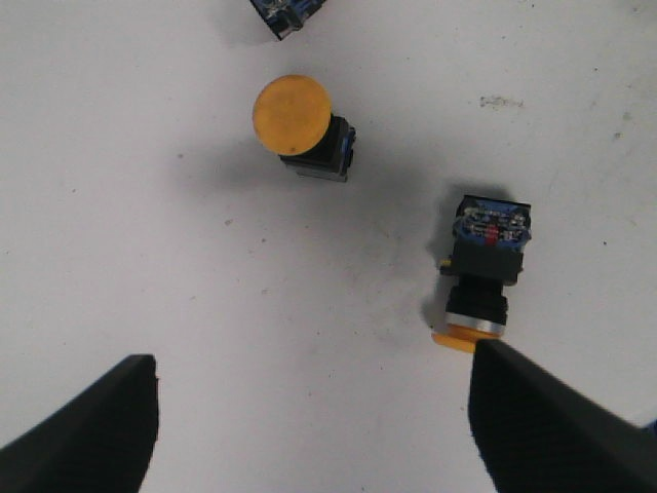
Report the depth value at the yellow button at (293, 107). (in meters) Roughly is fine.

0.23

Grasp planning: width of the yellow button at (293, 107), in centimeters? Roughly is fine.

4

